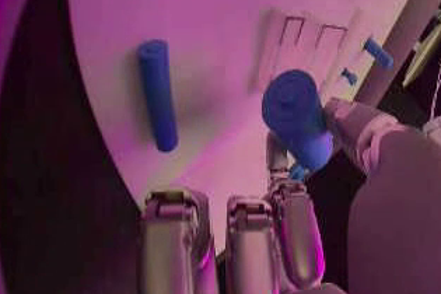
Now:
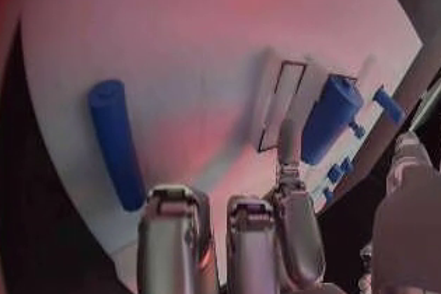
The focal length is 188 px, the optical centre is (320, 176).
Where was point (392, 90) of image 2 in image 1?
[382, 39]
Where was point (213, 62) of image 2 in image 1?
[233, 22]
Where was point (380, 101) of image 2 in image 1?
[370, 50]
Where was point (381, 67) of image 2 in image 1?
[370, 18]
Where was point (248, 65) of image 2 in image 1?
[259, 22]
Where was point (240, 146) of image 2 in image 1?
[251, 91]
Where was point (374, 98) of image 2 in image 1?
[365, 47]
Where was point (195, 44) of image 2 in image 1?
[219, 8]
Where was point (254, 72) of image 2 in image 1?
[263, 28]
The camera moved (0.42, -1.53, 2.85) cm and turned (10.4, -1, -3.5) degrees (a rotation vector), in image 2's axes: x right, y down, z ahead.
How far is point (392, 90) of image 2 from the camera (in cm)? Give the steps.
In image 1: (382, 39)
Lens distortion: too large to triangulate
Depth by eye ~ 27.6 cm
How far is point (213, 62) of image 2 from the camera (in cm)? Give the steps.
In image 1: (233, 22)
Lens distortion: too large to triangulate
Depth by eye ~ 7.2 cm
